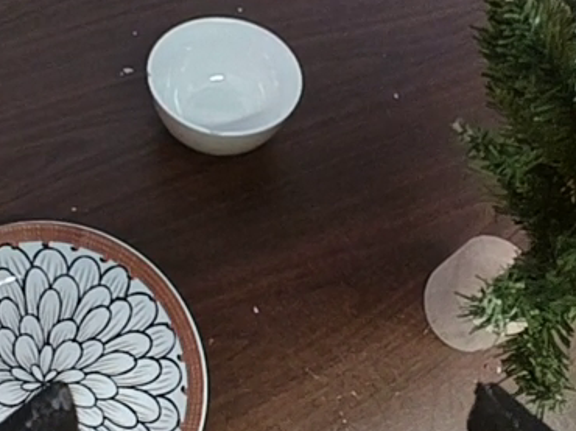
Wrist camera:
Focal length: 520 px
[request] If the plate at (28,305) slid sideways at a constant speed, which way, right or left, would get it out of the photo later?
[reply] Right
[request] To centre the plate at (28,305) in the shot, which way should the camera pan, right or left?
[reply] Left
